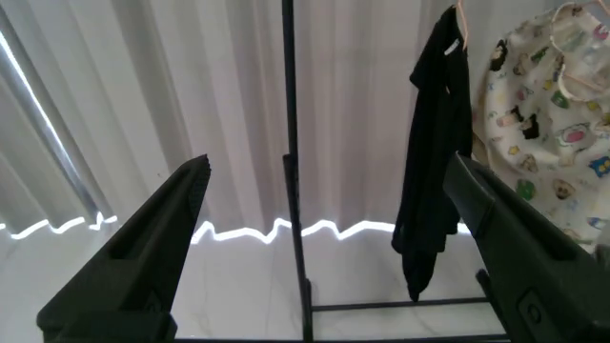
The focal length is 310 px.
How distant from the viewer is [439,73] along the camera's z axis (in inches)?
24.77

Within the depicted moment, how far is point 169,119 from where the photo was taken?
1.22m

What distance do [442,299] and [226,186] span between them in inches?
39.95

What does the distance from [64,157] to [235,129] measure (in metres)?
0.80

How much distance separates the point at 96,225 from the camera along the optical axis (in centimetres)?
156.0

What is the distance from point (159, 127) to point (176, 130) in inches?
2.57

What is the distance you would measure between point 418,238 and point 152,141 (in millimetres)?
1073

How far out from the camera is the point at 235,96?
1.16 m

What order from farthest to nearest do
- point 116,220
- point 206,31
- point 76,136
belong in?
1. point 116,220
2. point 76,136
3. point 206,31

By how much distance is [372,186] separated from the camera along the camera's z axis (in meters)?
1.39

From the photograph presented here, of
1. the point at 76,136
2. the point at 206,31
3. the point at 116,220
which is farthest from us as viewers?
the point at 116,220

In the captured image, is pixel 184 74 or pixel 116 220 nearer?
pixel 184 74

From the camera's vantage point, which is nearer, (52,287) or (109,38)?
(109,38)

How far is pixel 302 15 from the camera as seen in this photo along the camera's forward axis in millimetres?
1006

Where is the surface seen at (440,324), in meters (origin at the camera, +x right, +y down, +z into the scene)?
(0.509, 0.559, 1.119)

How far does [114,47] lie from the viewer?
1.05 metres

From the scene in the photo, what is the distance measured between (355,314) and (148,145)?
42.16 inches

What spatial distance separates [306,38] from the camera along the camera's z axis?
41.15 inches

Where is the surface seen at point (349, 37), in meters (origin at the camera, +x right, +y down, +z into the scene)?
(0.159, -0.454, 1.031)

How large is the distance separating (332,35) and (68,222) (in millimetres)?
1583

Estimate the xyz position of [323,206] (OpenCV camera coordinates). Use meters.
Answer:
(0.103, 0.162, 1.474)

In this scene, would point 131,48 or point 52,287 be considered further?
point 52,287

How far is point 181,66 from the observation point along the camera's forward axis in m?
1.10
